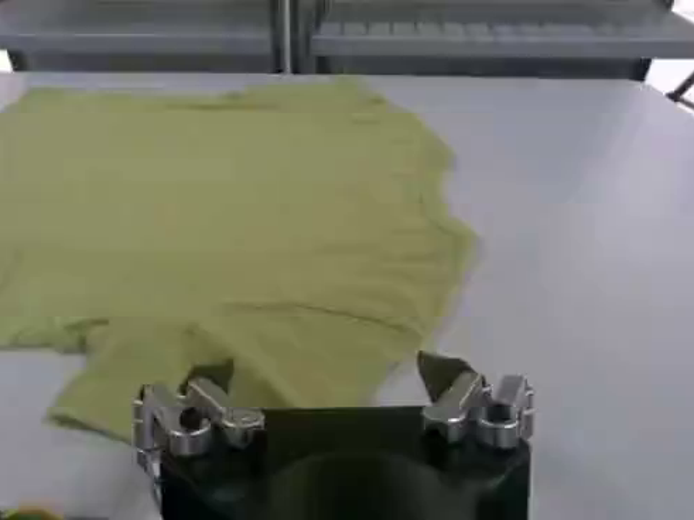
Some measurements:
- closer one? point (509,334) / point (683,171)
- point (509,334)
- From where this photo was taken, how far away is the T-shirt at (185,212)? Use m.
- roughly 0.389 metres
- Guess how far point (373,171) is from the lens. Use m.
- roughly 0.449 metres
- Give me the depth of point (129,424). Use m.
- roughly 0.235 metres
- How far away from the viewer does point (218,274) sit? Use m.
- roughly 0.329 metres
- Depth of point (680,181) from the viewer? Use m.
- roughly 0.461 metres
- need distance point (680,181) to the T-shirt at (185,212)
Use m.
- roughly 0.458 metres
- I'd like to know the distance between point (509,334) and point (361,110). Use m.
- roughly 0.350 metres
